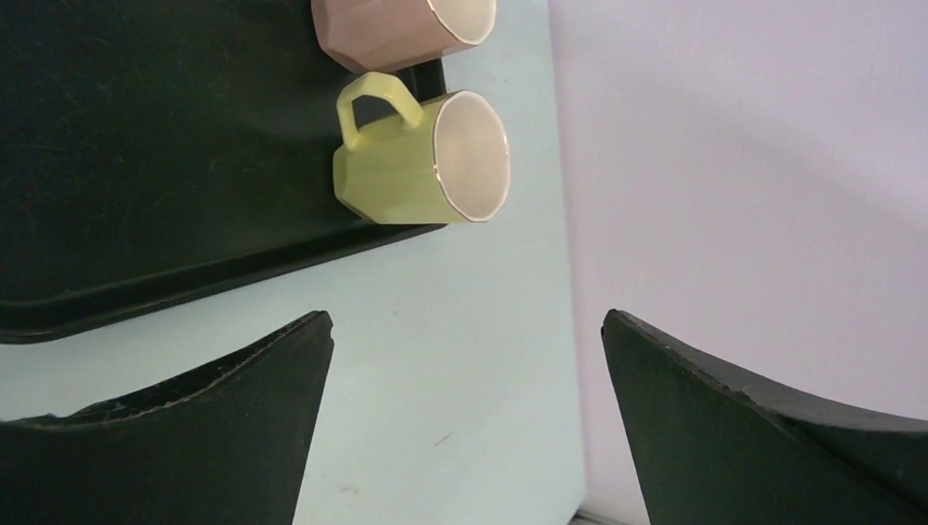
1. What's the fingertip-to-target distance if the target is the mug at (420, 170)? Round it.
15 cm
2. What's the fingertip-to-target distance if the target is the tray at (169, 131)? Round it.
22 cm
